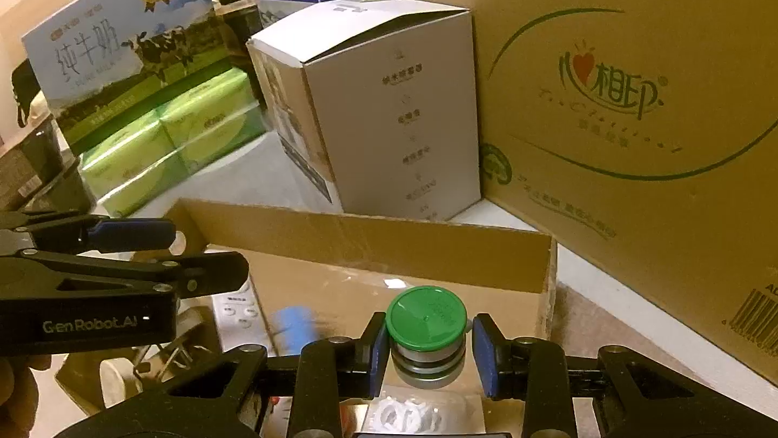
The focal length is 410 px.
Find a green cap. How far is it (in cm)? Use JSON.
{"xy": [427, 319], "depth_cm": 13.2}
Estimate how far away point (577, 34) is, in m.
0.210
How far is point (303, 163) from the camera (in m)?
0.313
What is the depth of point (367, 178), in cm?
28.7
